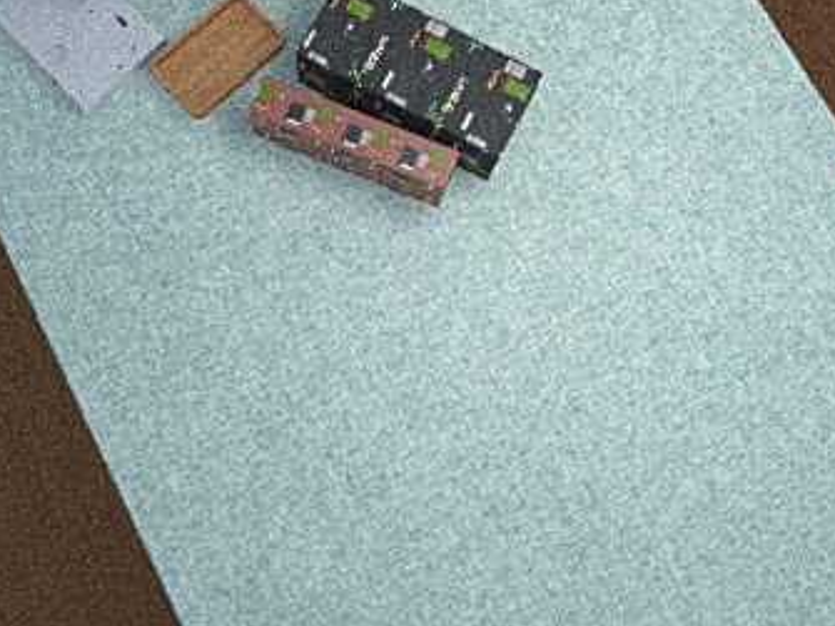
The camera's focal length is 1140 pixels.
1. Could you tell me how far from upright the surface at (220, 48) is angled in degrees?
90 deg
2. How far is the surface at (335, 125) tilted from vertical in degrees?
90 deg
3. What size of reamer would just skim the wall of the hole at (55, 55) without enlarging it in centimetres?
2 cm
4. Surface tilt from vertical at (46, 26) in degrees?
90 deg
